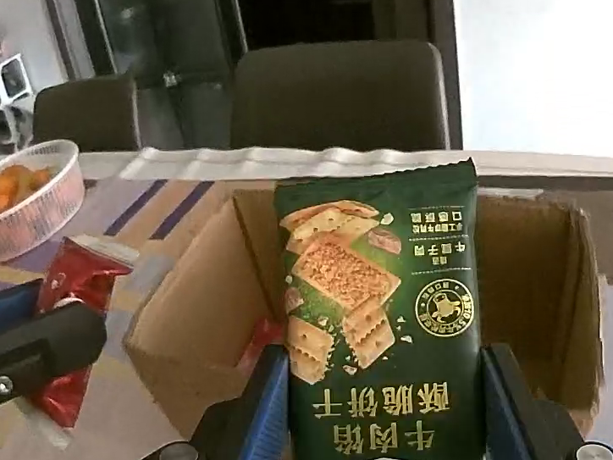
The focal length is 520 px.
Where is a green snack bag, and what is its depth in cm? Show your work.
Pixel: (379, 262)
Opposite edges: (287, 345), (478, 334)
Apparent span = sqrt((478 - 287)^2 + (345 - 334)^2) = 191 px
Actual span ≈ 4.2 cm
Depth = focal length * actual span / apparent span = 520 * 4.2 / 191 = 11.4 cm
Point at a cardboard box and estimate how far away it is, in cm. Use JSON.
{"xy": [187, 338], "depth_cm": 29.4}
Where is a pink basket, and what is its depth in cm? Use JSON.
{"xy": [22, 227], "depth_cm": 58.4}
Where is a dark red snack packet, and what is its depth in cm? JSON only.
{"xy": [83, 274], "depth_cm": 13.4}
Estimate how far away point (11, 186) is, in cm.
63.4
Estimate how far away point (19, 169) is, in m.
0.697
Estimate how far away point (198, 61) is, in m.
1.754
